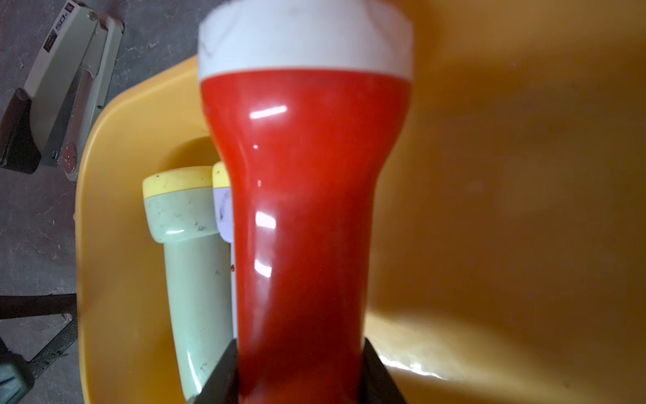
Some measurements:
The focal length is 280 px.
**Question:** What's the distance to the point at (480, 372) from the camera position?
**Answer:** It's about 11.2 cm away.

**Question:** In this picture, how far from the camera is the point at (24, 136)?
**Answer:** The camera is 20.3 cm from the point at (24, 136).

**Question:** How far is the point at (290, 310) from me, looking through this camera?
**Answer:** That's 6.4 cm.

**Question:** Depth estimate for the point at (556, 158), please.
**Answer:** The depth is 10.2 cm.

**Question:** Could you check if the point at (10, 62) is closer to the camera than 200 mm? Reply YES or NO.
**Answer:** NO

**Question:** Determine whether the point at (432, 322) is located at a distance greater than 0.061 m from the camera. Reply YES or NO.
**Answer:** YES

